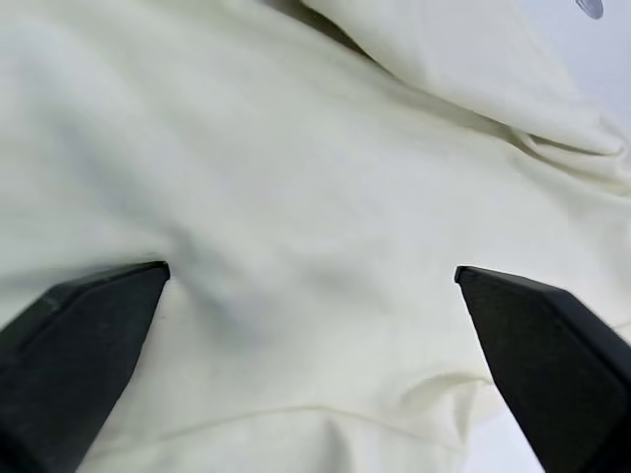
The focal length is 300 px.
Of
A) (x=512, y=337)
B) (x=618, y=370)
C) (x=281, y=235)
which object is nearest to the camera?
(x=618, y=370)

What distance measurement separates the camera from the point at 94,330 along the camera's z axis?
6.7 centimetres

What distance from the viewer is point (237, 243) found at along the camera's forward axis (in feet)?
0.31

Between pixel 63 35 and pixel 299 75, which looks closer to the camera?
pixel 63 35

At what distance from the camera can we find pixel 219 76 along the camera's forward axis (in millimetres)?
96

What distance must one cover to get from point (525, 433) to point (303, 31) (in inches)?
5.63

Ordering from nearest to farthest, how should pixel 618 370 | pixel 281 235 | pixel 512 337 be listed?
pixel 618 370 < pixel 512 337 < pixel 281 235

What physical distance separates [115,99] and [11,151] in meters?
0.03

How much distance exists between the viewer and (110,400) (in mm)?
73

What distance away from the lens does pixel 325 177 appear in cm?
11.1

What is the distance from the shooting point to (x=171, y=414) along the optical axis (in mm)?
90

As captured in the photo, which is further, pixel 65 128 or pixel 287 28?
pixel 287 28

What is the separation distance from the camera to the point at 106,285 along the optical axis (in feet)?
0.23

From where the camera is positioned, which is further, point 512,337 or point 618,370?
point 512,337

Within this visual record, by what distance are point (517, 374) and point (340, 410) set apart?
0.206 feet

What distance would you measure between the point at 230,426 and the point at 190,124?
0.312ft

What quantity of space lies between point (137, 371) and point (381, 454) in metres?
0.09

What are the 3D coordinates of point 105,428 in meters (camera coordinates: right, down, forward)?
(-0.059, 0.050, 0.085)

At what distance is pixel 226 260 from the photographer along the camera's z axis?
0.310ft

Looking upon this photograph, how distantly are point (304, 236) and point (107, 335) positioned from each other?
62mm

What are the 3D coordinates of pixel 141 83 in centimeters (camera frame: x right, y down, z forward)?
(-5.0, -4.9, 8.7)

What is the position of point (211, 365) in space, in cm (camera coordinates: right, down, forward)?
(-3.3, 3.5, 9.5)

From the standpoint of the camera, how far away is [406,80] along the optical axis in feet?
0.41
